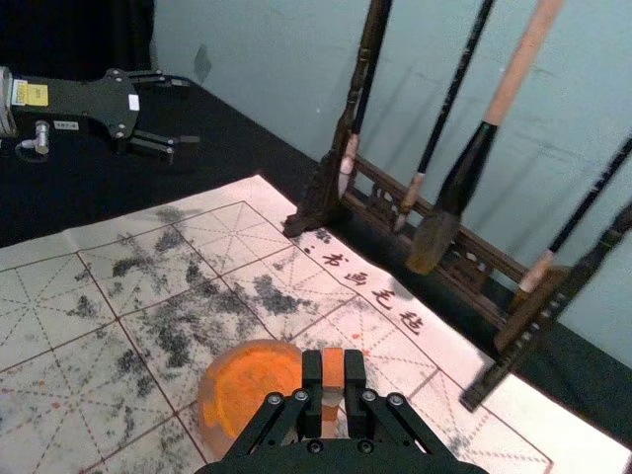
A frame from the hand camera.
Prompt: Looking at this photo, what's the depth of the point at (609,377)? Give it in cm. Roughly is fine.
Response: 36 centimetres.

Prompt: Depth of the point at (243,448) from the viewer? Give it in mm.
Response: 113 millimetres.

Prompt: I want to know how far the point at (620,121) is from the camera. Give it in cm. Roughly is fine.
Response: 33 centimetres.

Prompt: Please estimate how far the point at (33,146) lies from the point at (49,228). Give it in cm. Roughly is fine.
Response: 11 centimetres.

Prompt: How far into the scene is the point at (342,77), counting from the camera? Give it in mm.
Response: 525 millimetres.

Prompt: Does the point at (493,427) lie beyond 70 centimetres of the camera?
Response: No.

